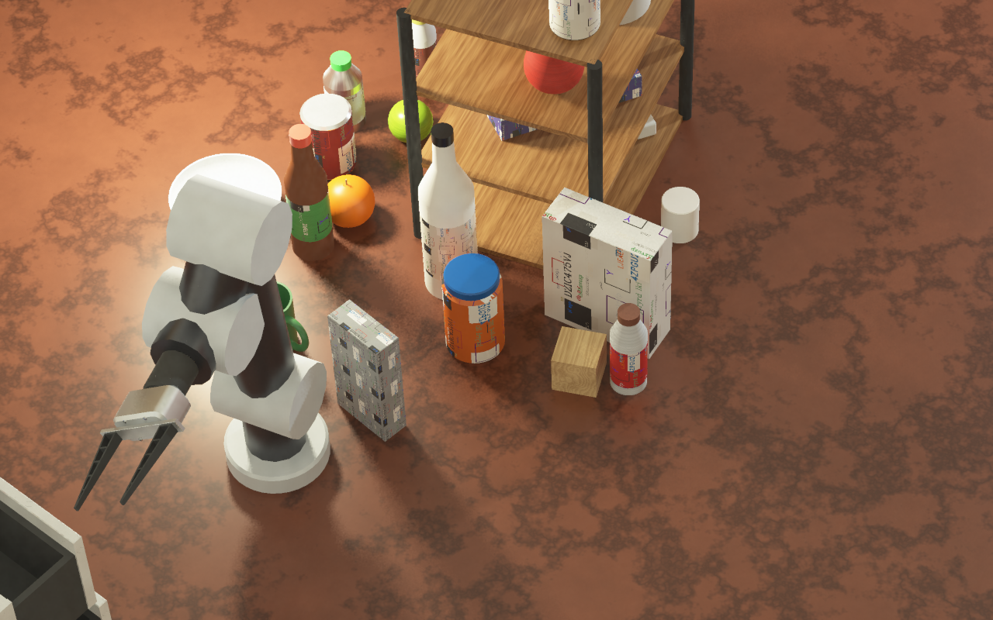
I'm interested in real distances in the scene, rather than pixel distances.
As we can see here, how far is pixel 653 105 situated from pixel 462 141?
0.274m

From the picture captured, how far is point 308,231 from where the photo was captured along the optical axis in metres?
4.054

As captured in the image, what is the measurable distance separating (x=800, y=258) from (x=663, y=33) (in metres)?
0.490

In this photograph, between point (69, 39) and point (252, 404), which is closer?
point (252, 404)

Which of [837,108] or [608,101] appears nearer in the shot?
[608,101]

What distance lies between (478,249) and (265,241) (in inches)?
27.23

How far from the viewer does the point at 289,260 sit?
4104mm

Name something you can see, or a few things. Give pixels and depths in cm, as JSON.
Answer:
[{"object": "jar", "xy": [473, 308], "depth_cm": 387.6}]

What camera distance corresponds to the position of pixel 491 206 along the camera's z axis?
163.25 inches

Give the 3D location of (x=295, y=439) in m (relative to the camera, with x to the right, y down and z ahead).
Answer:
(-0.260, 0.167, 3.754)

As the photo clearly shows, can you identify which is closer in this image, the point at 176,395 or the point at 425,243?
the point at 176,395

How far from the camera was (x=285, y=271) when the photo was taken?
4090 millimetres

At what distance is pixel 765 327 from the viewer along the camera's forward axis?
13.108ft

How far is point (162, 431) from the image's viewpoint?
342.9 cm

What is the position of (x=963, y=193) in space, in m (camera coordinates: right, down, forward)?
(0.667, -0.167, 4.146)

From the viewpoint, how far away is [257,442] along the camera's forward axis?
380.2 centimetres

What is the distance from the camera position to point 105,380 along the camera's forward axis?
156.32 inches

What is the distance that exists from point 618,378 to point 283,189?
2.013 feet
